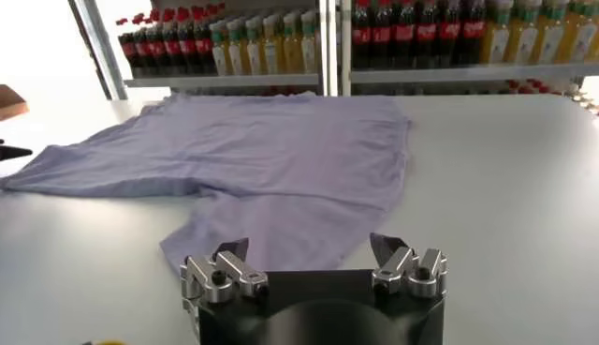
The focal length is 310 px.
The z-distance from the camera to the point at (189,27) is 1180 mm.
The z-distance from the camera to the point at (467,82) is 1210 mm.
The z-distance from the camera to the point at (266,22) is 1110 mm.
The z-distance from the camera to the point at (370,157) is 419 mm.
